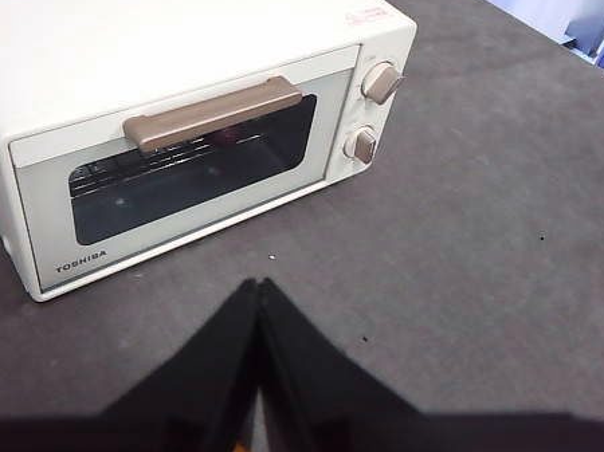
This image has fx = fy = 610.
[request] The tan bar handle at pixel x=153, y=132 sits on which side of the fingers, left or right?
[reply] For the tan bar handle at pixel x=153, y=132, it's left.
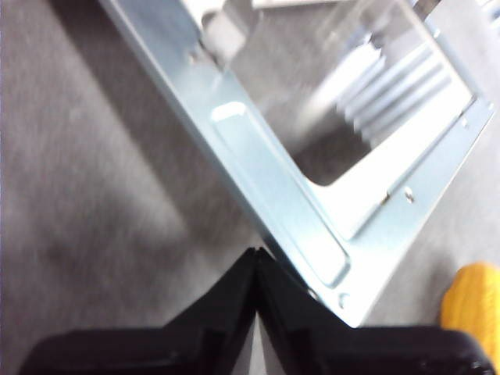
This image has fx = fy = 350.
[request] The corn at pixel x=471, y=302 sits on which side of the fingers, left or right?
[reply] For the corn at pixel x=471, y=302, it's right.
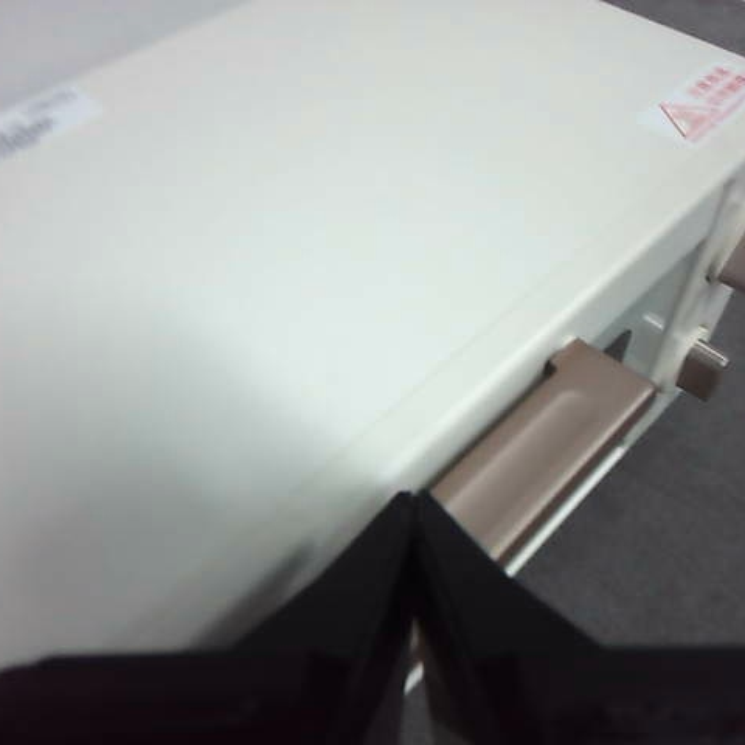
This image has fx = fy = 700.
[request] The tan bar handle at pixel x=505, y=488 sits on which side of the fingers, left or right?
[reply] For the tan bar handle at pixel x=505, y=488, it's right.
